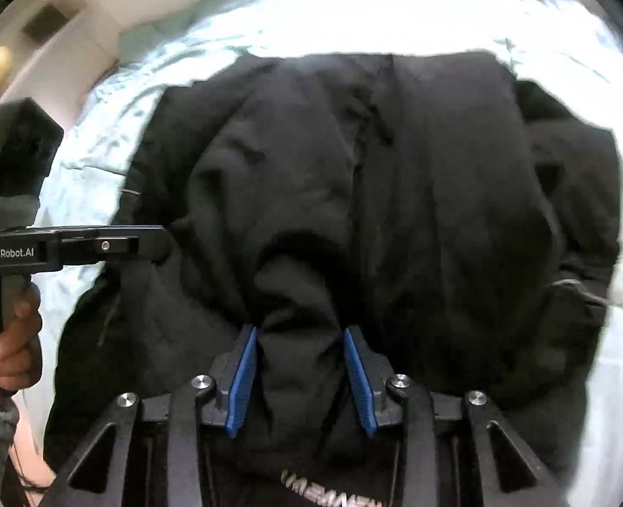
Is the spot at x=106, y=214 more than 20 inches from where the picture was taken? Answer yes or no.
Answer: no
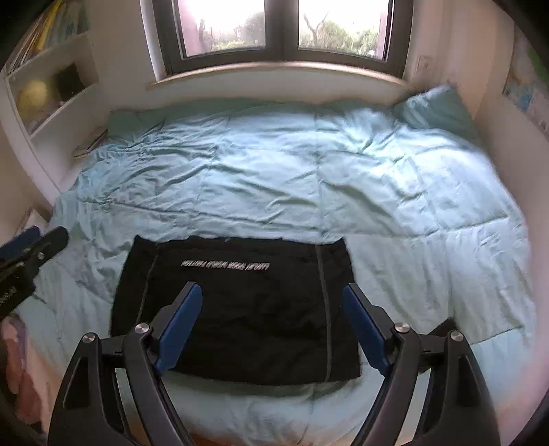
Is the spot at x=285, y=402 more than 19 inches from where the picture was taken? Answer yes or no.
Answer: no
